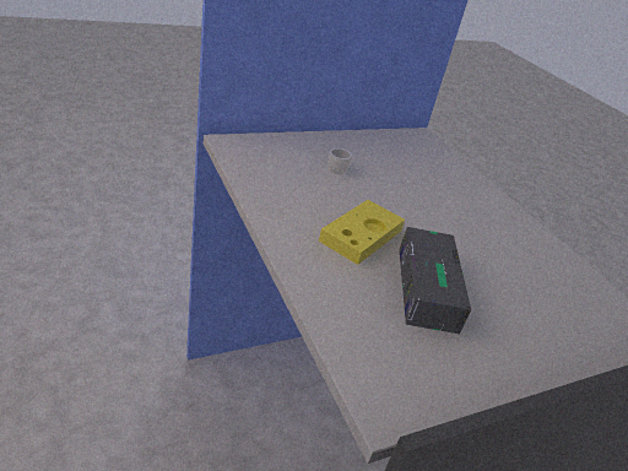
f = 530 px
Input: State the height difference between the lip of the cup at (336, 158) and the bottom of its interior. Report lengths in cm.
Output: about 4.2 centimeters
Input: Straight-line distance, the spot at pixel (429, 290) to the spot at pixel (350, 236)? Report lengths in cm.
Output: about 22.1 centimeters
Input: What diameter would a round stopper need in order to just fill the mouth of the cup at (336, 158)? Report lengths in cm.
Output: about 4.9 centimeters
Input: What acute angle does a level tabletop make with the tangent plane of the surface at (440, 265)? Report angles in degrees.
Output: about 0°
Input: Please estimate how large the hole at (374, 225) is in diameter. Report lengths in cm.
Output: about 5.0 centimeters
